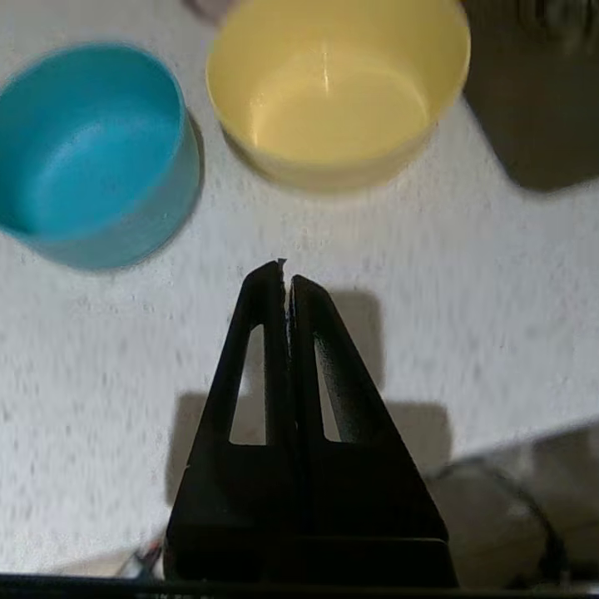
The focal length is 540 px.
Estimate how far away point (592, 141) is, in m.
0.257
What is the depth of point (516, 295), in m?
0.239
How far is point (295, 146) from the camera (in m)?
0.288
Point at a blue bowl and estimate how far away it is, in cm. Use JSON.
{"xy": [86, 155], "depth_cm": 30.7}
